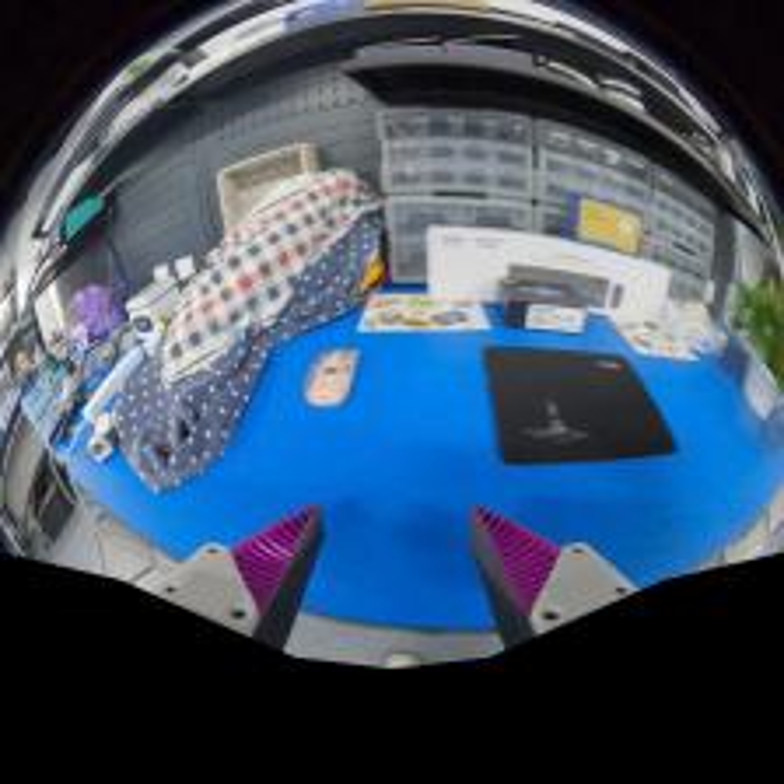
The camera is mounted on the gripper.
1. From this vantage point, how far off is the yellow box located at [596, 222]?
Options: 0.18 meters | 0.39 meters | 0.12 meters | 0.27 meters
0.39 meters
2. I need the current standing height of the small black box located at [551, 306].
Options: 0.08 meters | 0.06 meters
0.06 meters
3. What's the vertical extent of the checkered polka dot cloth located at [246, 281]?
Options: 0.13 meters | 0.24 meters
0.24 meters
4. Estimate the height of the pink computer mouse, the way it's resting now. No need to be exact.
0.02 meters.
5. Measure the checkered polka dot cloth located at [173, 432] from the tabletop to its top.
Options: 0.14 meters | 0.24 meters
0.14 meters
